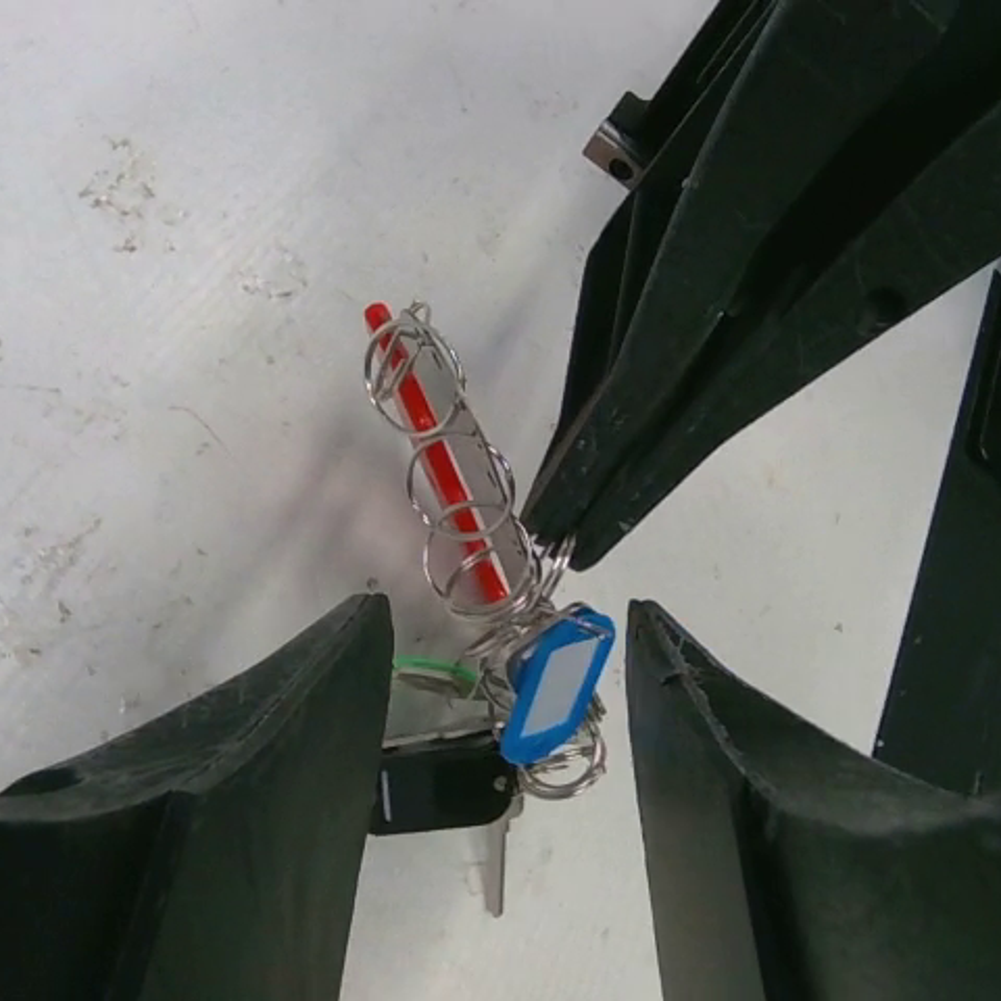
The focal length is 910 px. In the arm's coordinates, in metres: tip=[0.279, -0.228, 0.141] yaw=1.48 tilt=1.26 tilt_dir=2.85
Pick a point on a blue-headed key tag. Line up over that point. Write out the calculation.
Blue-headed key tag: at (557, 668)
Spot straight below the gripper: (274, 692)
Offset right in the image ≈ 0.036 m
Offset up in the image ≈ -0.002 m
Image right, in the arm's axes = (cos(yaw), sin(yaw)) = (cos(1.48), sin(1.48)) = (0.091, 0.996)
Image up, in the arm's axes = (-sin(yaw), cos(yaw)) = (-0.996, 0.091)
Move = offset right × image right + offset up × image up = 0.036 × (0.091, 0.996) + (-0.002) × (-0.996, 0.091) = (0.005, 0.036) m
Target = tip + move = (0.279, -0.228) + (0.005, 0.036) = (0.284, -0.192) m
Length of the move = √(0.005² + 0.036²) = 0.036 m
Lined up to begin with (within 0.02 m)? 0.036 ≥ 0.02, so no
